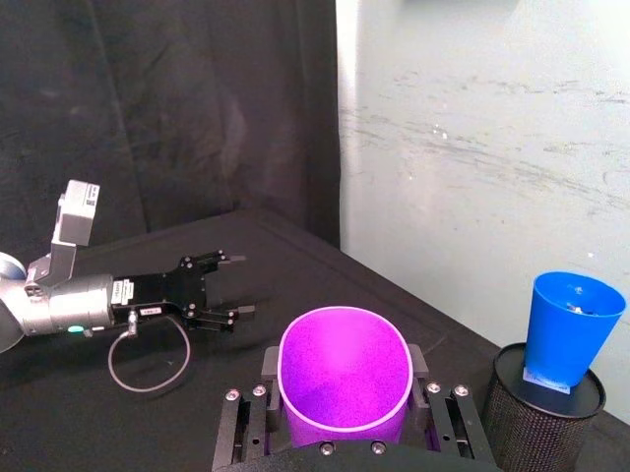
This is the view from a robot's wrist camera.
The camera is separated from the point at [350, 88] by 39.1 inches.
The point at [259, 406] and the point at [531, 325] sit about 10.7 inches from each other.
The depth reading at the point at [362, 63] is 36.9 inches.
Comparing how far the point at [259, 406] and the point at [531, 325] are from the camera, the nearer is the point at [259, 406].
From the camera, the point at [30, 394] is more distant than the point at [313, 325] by 10.8 inches.
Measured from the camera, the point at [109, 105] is 27.8 inches away.
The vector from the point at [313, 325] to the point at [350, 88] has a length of 36.8 inches.
